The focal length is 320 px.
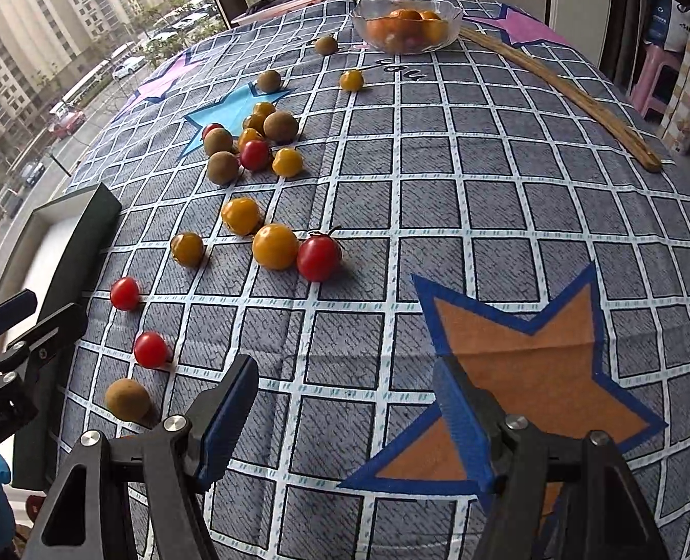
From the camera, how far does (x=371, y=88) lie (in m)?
0.24

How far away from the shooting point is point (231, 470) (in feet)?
0.41

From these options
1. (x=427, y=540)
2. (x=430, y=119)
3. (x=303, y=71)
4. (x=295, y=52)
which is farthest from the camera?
(x=295, y=52)

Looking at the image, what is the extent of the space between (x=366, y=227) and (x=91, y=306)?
22.4 centimetres

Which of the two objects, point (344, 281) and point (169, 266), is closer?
point (344, 281)

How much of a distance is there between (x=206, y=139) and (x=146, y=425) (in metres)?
0.22

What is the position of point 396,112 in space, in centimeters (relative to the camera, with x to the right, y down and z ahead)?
(4.1, -13.1, 21.9)

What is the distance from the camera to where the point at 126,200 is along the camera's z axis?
9.78 inches

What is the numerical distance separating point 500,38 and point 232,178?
0.36 metres

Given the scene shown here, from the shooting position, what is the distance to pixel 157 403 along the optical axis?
14.8cm

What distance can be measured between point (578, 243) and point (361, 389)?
143mm

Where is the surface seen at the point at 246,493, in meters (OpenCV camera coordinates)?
(-0.046, 0.100, 0.117)

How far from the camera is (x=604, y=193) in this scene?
0.15 metres

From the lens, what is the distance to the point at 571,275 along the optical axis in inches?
5.33

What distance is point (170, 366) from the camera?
158 millimetres

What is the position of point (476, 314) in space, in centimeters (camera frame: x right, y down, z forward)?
(6.2, 1.6, 13.8)

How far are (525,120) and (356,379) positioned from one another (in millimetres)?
225

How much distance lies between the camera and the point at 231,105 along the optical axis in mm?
284

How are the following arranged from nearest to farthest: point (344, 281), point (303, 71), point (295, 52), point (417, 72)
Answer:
point (344, 281)
point (417, 72)
point (303, 71)
point (295, 52)

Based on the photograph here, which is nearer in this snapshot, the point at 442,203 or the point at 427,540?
the point at 427,540

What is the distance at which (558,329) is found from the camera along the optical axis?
4.92 inches

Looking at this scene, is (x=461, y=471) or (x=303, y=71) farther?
(x=303, y=71)

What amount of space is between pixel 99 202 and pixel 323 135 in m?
0.21
